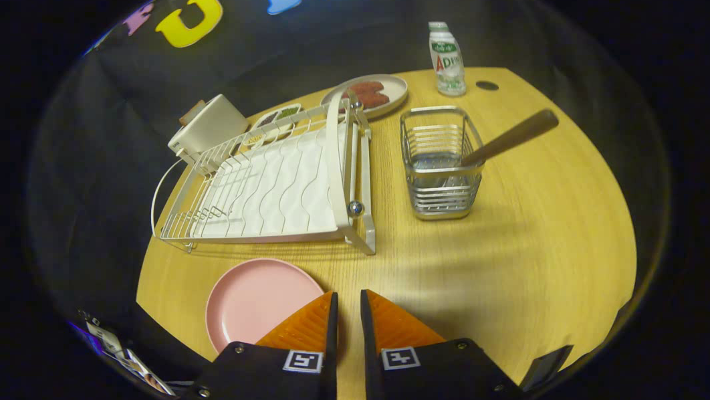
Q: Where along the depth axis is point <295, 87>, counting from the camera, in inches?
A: 23.2 in
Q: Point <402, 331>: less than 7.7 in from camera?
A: Yes
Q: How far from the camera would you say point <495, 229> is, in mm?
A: 205 mm
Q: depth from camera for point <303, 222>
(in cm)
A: 29.0 cm
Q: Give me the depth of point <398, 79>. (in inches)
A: 16.7 in
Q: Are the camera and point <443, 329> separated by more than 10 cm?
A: Yes
